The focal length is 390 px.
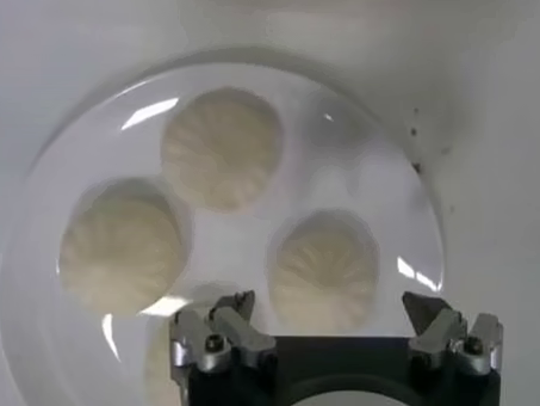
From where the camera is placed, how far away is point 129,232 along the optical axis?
0.963 feet

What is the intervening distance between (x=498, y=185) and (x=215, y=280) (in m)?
0.24

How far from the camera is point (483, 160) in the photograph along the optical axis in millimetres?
309

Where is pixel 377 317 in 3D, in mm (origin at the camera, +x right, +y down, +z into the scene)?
(86, 91, 303)

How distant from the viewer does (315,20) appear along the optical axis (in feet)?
1.01

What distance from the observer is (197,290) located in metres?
0.30

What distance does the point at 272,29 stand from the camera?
30.7cm

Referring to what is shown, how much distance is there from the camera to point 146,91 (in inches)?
11.15

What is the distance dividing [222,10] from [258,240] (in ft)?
0.59

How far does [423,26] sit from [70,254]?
1.053 ft

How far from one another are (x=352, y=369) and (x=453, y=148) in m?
0.23

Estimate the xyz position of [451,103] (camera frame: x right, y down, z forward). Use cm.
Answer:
(15.0, -8.2, 30.8)

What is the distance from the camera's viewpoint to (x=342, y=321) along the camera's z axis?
0.30m

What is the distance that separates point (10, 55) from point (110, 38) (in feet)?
0.23

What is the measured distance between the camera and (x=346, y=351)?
0.15m

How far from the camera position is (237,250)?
0.992 feet

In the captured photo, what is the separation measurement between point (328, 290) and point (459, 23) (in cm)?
24.5

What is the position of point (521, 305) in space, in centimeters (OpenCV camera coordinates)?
(21.4, 8.7, 30.9)
